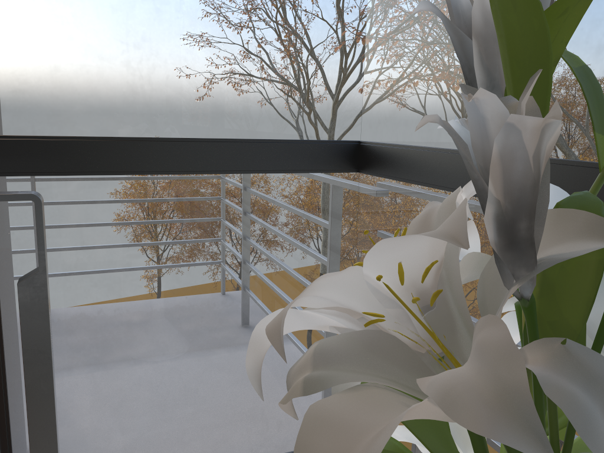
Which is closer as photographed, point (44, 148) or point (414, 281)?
point (414, 281)

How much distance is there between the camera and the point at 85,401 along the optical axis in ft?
17.8

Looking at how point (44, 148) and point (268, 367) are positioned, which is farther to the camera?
point (268, 367)

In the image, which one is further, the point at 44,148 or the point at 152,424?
the point at 152,424

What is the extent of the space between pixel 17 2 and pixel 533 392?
12.5 ft

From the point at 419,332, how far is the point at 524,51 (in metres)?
0.18

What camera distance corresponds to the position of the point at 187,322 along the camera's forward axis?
22.1ft

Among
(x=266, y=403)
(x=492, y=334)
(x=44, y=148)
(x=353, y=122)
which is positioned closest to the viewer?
(x=492, y=334)

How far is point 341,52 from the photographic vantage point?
70.1 ft

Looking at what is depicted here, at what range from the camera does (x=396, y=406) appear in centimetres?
28

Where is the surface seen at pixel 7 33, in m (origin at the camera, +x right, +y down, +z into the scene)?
(-1.81, -1.15, 3.22)

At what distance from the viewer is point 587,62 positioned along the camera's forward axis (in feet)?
9.45

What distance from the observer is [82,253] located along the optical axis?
341 cm

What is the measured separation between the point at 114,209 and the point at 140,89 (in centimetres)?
85

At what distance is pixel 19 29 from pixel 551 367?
378 centimetres

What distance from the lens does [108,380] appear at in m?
5.63

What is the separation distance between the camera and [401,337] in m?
0.34

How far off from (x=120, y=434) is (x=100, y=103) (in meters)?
3.74

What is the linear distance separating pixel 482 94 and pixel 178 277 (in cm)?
359

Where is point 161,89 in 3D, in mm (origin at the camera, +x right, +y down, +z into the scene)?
(-1003, -944, 3745)

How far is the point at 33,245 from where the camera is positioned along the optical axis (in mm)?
3222

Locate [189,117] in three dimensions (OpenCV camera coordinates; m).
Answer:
(-0.82, -0.76, 3.80)

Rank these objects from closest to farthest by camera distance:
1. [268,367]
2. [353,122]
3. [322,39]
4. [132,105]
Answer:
[132,105] < [322,39] < [268,367] < [353,122]
